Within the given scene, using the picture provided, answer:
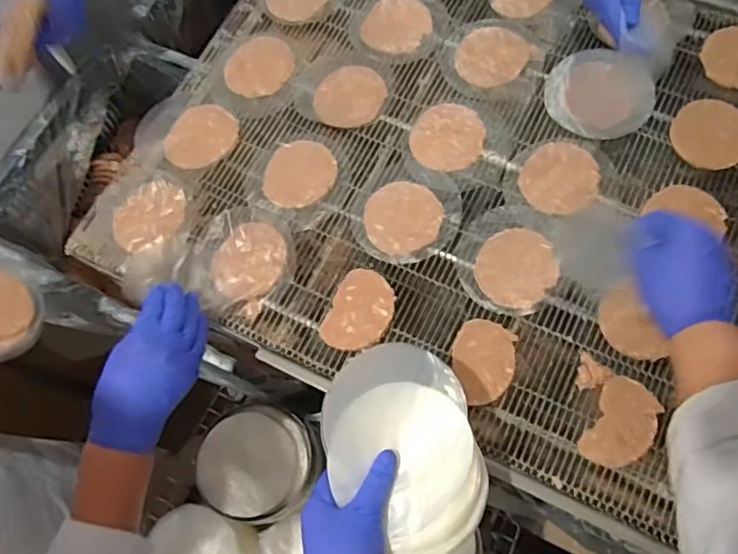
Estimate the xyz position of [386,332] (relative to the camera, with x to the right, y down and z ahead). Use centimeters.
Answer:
(2.0, 5.7, 60.9)

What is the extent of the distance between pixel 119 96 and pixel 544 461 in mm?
860

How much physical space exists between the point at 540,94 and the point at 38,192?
730mm

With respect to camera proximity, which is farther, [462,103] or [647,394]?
[462,103]

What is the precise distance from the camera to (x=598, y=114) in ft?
2.151

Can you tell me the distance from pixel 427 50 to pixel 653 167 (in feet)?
0.991

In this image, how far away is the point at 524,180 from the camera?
648 millimetres

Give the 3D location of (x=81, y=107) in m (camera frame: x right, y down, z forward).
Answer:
(-0.430, -0.255, 0.928)

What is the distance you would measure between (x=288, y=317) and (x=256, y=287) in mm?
47

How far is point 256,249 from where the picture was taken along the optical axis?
2.159ft

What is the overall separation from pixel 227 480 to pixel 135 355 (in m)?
0.267

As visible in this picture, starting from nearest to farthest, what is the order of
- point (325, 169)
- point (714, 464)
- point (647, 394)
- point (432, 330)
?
point (714, 464) → point (647, 394) → point (432, 330) → point (325, 169)

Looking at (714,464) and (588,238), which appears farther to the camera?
(588,238)

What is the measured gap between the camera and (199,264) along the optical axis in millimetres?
662

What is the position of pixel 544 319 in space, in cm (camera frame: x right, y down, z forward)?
(18.0, 4.3, 59.4)

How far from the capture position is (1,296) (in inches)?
27.20

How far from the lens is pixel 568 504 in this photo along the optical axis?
1.748ft

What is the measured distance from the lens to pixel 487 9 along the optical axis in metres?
0.734

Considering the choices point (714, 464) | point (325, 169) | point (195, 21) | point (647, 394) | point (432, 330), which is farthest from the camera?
point (195, 21)

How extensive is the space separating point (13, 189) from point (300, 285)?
0.505 metres

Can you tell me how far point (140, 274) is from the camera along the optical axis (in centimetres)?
65.5

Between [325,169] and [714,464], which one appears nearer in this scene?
[714,464]

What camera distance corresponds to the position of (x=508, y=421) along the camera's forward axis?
0.564m
